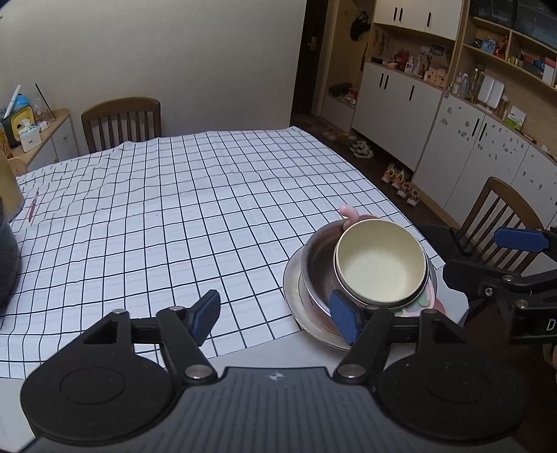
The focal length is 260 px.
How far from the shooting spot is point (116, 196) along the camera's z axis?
1.454ft

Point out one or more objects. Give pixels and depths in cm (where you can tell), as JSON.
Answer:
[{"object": "table", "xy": [174, 216], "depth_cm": 41.9}, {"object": "cream bowl", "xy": [382, 262]}, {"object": "metal plate", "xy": [290, 288], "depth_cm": 30.9}, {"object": "steel bowl", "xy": [315, 258], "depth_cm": 27.9}]

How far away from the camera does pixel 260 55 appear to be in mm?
1144

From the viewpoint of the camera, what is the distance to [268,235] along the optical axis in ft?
1.35

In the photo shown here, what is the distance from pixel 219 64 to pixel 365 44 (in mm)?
2221

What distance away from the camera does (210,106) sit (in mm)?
1244

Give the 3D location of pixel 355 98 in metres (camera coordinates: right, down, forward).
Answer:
(0.878, -1.450, 2.475)

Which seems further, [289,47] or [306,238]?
[289,47]

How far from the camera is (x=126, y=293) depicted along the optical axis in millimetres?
297

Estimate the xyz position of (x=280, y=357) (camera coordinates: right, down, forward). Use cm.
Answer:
(0.6, 13.8, 26.4)

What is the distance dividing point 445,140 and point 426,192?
48.6cm

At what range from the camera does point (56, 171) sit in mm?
493

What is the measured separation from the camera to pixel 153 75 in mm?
1004

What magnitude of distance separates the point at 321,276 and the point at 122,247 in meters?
0.30

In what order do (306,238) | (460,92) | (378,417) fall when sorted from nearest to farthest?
1. (378,417)
2. (306,238)
3. (460,92)

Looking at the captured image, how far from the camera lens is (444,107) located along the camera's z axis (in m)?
1.52

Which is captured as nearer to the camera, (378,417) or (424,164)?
(378,417)

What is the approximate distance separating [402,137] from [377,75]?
0.68 metres
